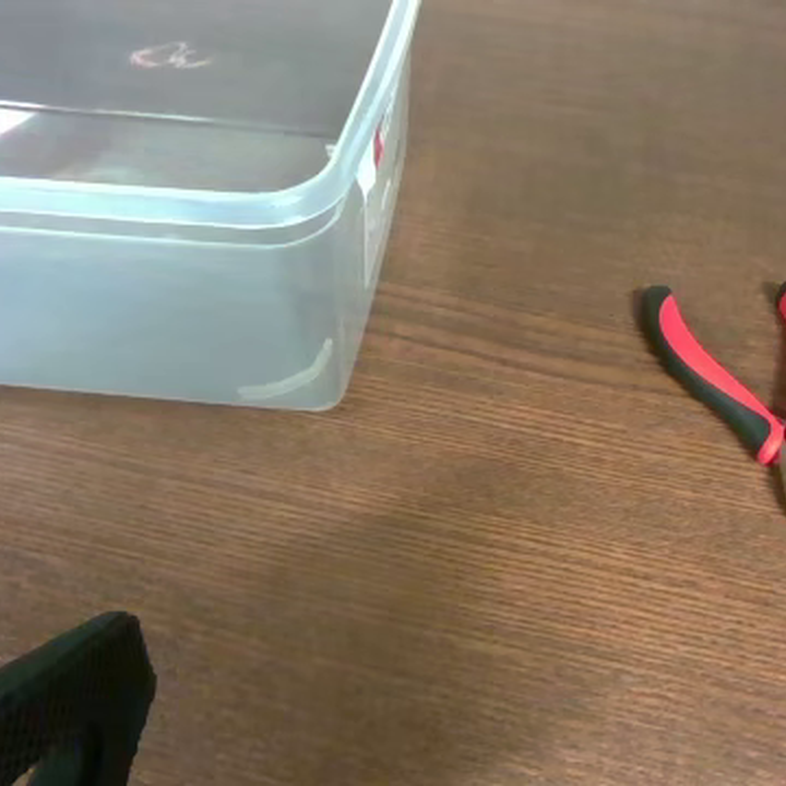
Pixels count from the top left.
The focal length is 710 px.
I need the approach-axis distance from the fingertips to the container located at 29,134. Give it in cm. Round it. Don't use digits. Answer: Twenty-eight centimetres
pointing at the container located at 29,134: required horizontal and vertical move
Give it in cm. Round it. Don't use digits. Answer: Twenty-two centimetres to the left, four centimetres up
